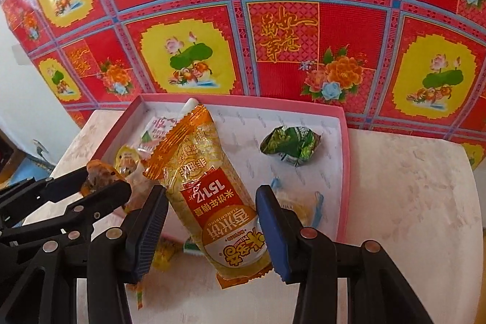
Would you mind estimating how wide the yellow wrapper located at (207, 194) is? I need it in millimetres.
About 38mm across.
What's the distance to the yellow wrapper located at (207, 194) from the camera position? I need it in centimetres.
10.9cm from the camera.
